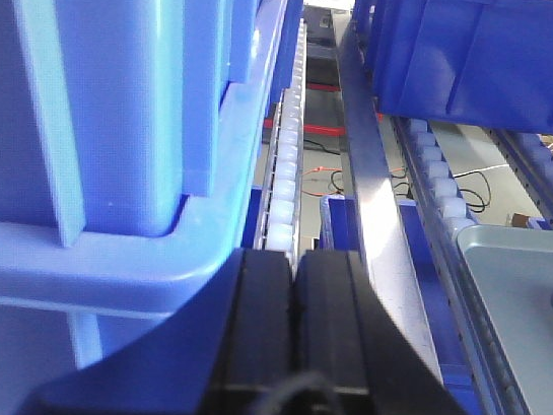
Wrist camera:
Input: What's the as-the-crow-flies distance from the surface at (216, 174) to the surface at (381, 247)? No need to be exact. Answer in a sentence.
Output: A straight line from the surface at (216, 174) to the surface at (381, 247) would be 0.24 metres long.
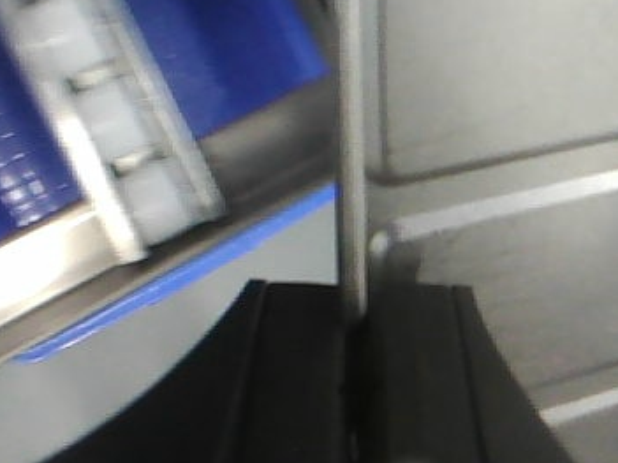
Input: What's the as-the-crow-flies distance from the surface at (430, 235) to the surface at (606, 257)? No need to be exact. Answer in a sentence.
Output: A straight line from the surface at (430, 235) to the surface at (606, 257) would be 0.04 metres long.
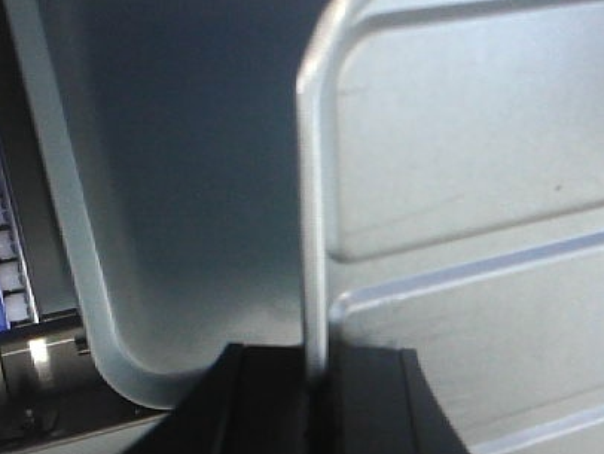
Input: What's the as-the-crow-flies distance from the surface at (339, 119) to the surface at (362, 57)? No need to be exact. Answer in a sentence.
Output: A straight line from the surface at (339, 119) to the surface at (362, 57) would be 0.01 metres long.
